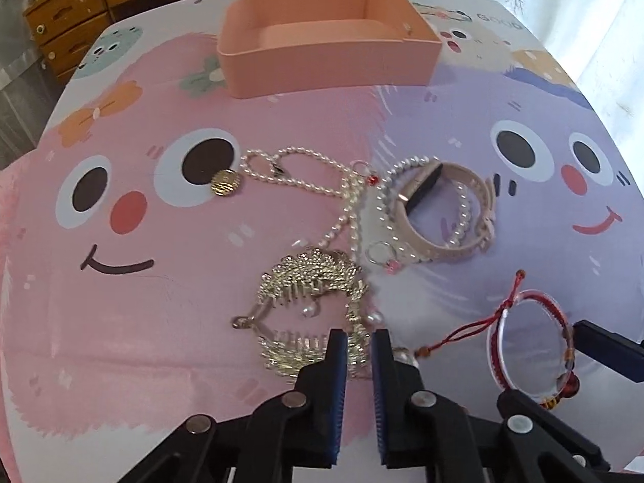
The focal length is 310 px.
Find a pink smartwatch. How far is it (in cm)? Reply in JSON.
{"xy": [450, 207], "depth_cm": 20.8}
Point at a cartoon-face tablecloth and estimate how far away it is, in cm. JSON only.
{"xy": [113, 238], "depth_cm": 17.1}
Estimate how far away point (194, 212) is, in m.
0.185
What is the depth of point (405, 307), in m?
0.180
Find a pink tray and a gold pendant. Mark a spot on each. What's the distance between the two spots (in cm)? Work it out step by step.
Pink tray: pixel (328, 59), depth: about 20.8 cm
Gold pendant: pixel (225, 182), depth: about 19.0 cm
Difference in the image plane: about 12.1 cm
Depth difference = 20.8 - 19.0 = 1.8 cm
Distance = sqrt(difference in the image plane^2 + depth difference^2) = sqrt(12.1^2 + 1.8^2) = 12.2 cm
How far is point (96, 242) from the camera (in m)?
0.168
